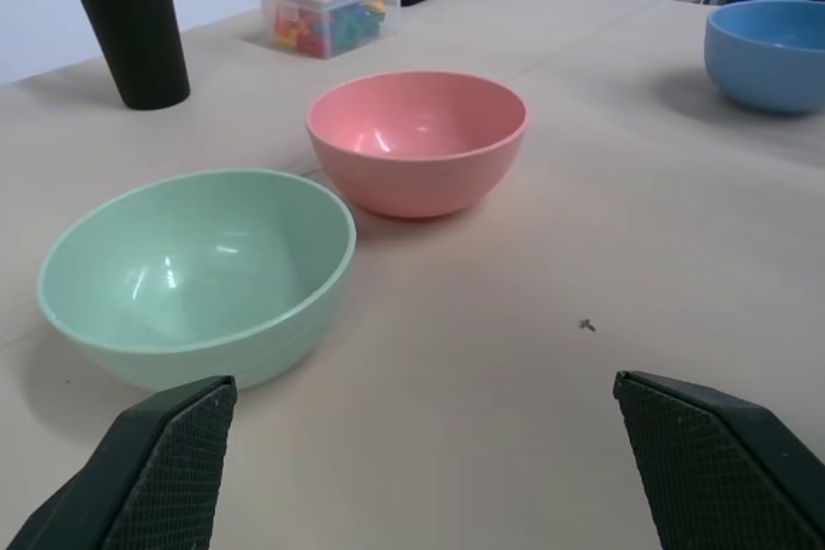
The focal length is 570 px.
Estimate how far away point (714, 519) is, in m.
0.07
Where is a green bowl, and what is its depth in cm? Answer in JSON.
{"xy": [198, 277], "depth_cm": 32.0}
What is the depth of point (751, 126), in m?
0.44
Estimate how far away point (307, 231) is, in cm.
29.2
